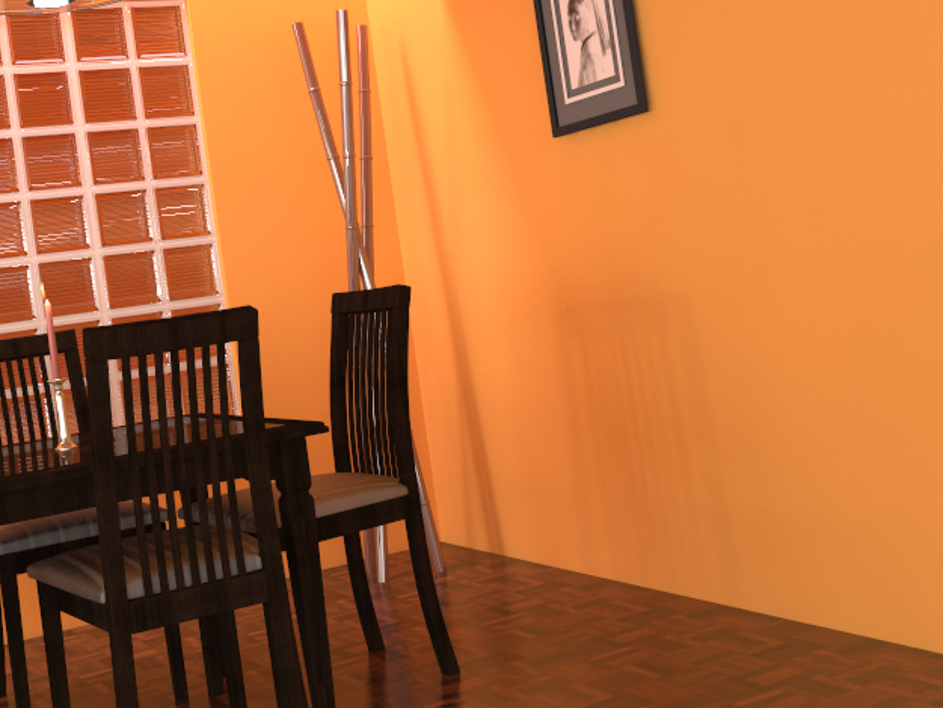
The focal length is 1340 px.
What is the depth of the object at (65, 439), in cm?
257.7
